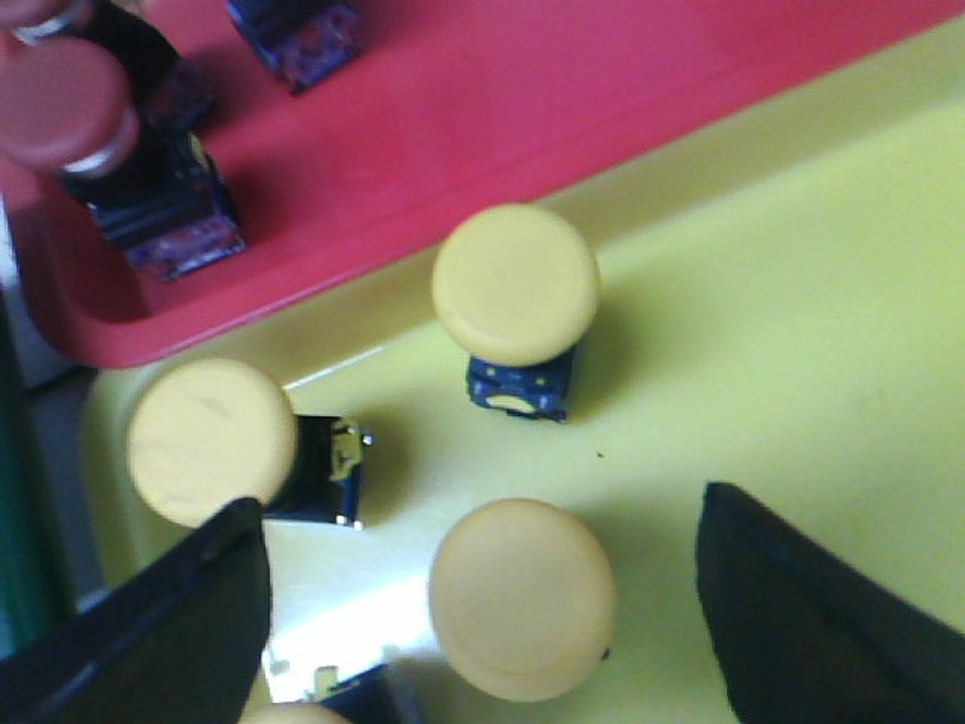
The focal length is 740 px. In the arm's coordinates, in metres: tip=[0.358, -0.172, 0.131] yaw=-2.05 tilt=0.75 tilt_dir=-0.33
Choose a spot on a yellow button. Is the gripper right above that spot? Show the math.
Yellow button: pixel (520, 599)
Where the gripper would land: (520, 569)
Gap right in the image ≈ 0.000 m
Gap up in the image ≈ -0.006 m
Image right, in the arm's axes = (cos(yaw), sin(yaw)) = (cos(-2.05), sin(-2.05)) = (-0.461, -0.887)
Image up, in the arm's axes = (-sin(yaw), cos(yaw)) = (0.887, -0.461)
Move = gap right × image right + gap up × image up = 0.000 × (-0.461, -0.887) + (-0.006) × (0.887, -0.461) = (-0.005, 0.003) m
New position = tip + move = (0.358, -0.172) + (-0.005, 0.003) = (0.353, -0.169) m
Length of the move = √((-0.005)² + 0.003²) = 0.006 m
Lined up (within 0.02 m)? 0.006 < 0.02, so yes
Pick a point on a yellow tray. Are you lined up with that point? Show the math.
Yellow tray: pixel (814, 302)
Where the gripper would land: (520, 569)
Gap right in the image ≈ 0.089 m
Gap up in the image ≈ 0.085 m
Image right, in the arm's axes = (cos(yaw), sin(yaw)) = (cos(-2.05), sin(-2.05)) = (-0.461, -0.887)
Image up, in the arm's axes = (-sin(yaw), cos(yaw)) = (0.887, -0.461)
Move = gap right × image right + gap up × image up = 0.089 × (-0.461, -0.887) + 0.085 × (0.887, -0.461) = (0.034, -0.118) m
New position = tip + move = (0.358, -0.172) + (0.034, -0.118) = (0.392, -0.290) m
Length of the move = √(0.034² + (-0.118)²) = 0.123 m
Lined up (within 0.02 m)? 0.123 ≥ 0.02, so no
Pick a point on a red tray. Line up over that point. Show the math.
Red tray: pixel (498, 106)
Where the gripper would land: (520, 569)
Gap right in the image ≈ -0.009 m
Gap up in the image ≈ 0.167 m
Image right, in the arm's axes = (cos(yaw), sin(yaw)) = (cos(-2.05), sin(-2.05)) = (-0.461, -0.887)
Image up, in the arm's axes = (-sin(yaw), cos(yaw)) = (0.887, -0.461)
Move = gap right × image right + gap up × image up = -0.009 × (-0.461, -0.887) + 0.167 × (0.887, -0.461) = (0.152, -0.069) m
New position = tip + move = (0.358, -0.172) + (0.152, -0.069) = (0.510, -0.241) m
Length of the move = √(0.152² + (-0.069)²) = 0.167 m
Lined up already (within 0.02 m)? 0.167 ≥ 0.02, so no
